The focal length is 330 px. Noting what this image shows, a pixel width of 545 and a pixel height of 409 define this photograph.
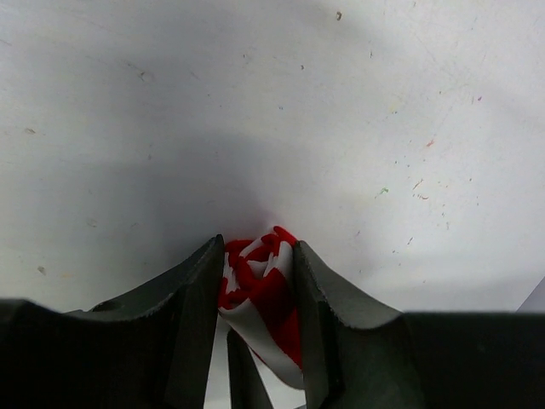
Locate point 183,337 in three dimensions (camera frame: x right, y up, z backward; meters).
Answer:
(-0.022, -0.033, -0.083)

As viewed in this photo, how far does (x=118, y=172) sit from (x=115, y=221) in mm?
20

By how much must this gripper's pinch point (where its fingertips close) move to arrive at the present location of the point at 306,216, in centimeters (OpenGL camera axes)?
(2.4, 1.3, -2.4)

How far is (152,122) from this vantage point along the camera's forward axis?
0.111m

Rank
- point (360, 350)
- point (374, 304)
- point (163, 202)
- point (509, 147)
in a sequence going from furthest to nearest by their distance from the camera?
point (509, 147) → point (163, 202) → point (374, 304) → point (360, 350)

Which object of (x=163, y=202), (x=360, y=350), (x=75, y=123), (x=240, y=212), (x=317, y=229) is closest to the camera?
(x=360, y=350)

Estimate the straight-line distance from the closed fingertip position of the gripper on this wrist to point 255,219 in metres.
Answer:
0.014

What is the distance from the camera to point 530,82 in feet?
0.707

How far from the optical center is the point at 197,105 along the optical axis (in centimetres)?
11.6

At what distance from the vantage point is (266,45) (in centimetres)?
11.7

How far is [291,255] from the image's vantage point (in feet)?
0.467

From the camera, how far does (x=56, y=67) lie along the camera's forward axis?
9.1cm

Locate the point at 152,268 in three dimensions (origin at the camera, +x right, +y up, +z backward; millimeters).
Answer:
(-50, -26, -141)

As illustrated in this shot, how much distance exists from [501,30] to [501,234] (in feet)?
0.748

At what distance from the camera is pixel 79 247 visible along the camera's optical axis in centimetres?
12.0

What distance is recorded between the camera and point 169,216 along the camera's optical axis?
0.133 m

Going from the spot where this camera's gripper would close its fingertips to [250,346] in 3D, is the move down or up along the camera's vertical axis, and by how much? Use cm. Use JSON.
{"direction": "down", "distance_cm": 4.0}

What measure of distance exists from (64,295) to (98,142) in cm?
6.3

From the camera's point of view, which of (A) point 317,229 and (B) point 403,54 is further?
(A) point 317,229

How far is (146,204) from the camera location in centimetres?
12.5

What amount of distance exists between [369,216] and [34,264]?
0.548 ft

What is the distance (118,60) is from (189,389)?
0.315 feet

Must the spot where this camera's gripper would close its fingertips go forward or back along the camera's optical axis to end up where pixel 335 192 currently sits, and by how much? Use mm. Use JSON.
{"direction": "forward", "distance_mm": 26}

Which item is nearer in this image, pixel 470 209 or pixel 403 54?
pixel 403 54

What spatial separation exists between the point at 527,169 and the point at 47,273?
350 millimetres

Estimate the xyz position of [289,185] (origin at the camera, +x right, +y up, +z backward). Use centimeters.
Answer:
(0.9, 1.0, -15.6)

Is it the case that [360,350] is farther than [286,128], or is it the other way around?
[286,128]
